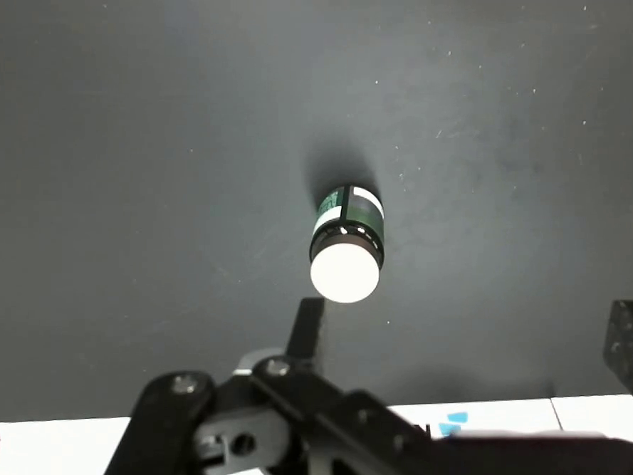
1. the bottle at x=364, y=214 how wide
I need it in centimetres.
6.1
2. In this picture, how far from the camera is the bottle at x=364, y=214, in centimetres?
44.9
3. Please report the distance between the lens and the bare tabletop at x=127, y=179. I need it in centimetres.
49.9
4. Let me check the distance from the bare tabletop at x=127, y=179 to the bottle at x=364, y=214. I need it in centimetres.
23.7
